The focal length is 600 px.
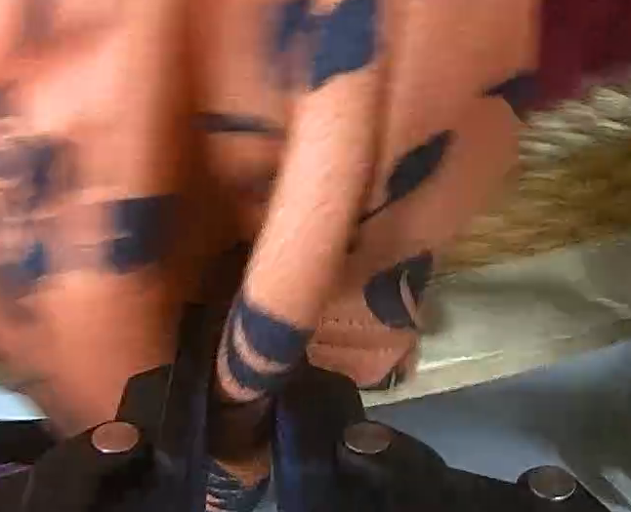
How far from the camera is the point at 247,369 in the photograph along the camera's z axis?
3.84 inches

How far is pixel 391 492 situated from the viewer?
0.077 meters

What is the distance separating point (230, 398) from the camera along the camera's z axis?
10.1cm

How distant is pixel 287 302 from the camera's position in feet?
0.307

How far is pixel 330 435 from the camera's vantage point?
0.091m

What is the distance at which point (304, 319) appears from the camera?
95 millimetres

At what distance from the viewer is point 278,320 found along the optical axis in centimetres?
9.4

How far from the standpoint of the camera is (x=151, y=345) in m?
0.113
